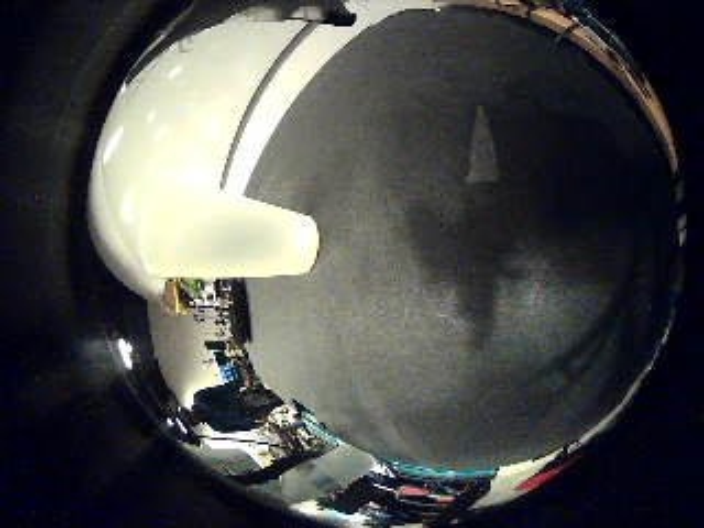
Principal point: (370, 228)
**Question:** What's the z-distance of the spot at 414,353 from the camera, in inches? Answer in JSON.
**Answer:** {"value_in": 3.8}

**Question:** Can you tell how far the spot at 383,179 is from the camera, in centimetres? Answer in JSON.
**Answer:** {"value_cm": 14.0}

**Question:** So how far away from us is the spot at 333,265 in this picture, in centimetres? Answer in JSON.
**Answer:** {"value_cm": 16.0}

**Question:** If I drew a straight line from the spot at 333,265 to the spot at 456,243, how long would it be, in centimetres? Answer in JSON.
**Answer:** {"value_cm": 11.9}

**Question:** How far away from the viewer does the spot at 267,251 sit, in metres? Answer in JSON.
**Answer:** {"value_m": 0.127}

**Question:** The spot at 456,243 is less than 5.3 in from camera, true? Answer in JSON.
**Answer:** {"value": true}

